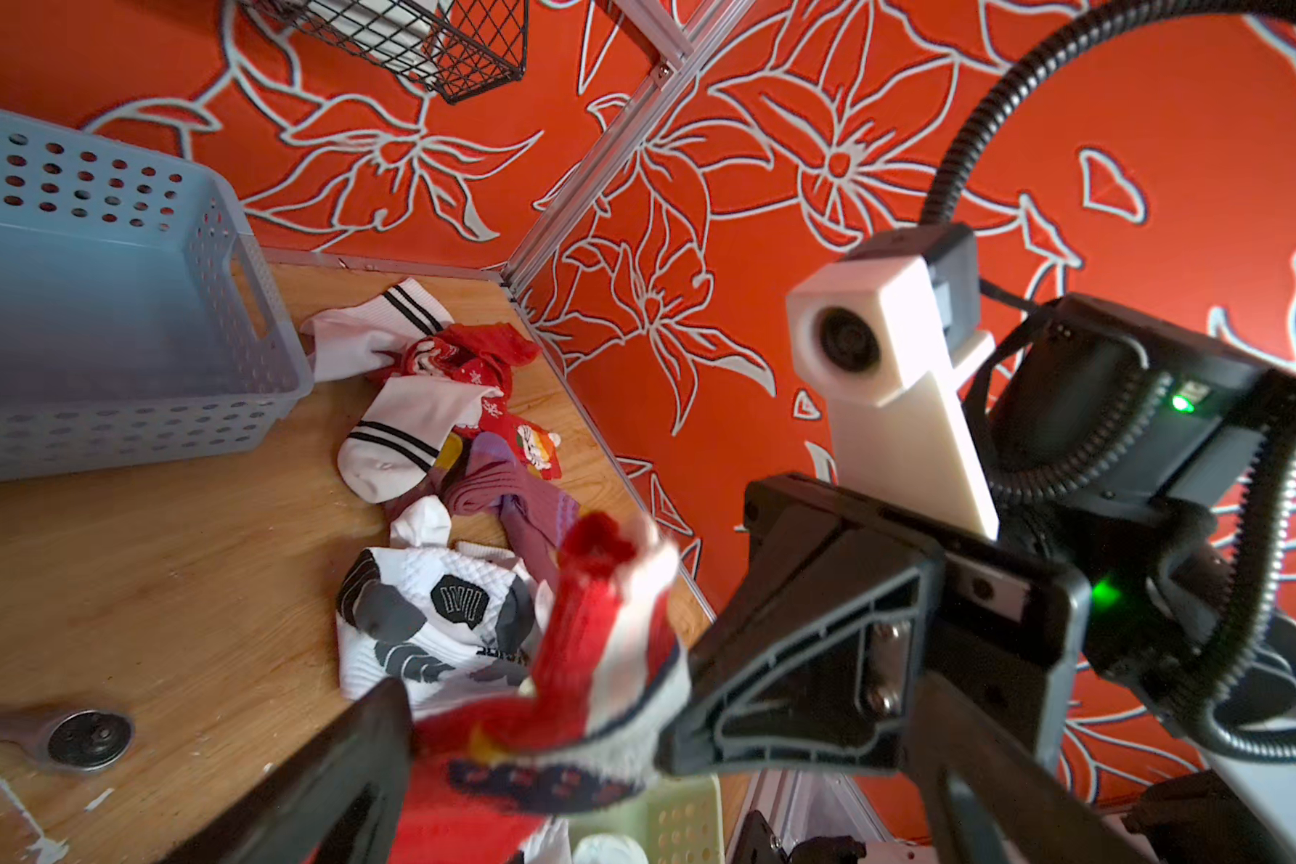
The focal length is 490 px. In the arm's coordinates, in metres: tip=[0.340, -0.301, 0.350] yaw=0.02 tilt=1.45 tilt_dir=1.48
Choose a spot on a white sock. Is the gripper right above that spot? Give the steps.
White sock: at (388, 451)
Going straight down, the gripper lands: below the picture
Gap right in the picture ~ -0.053 m
Gap up in the picture ~ 0.271 m
Picture right, in the arm's axes = (cos(yaw), sin(yaw)) = (cos(0.02), sin(0.02)) = (1.000, 0.020)
Picture up, in the arm's axes = (-sin(yaw), cos(yaw)) = (-0.020, 1.000)
Move = gap right * picture right + gap up * picture up = -0.053 * (1.000, 0.020) + 0.271 * (-0.020, 1.000) = (-0.058, 0.270) m
Target = tip + move = (0.340, -0.301) + (-0.058, 0.270) = (0.282, -0.031) m
Distance to move = sqrt((-0.058)**2 + 0.270**2) = 0.276 m
Lined up (within 0.02 m)? 0.276 >= 0.02, so no
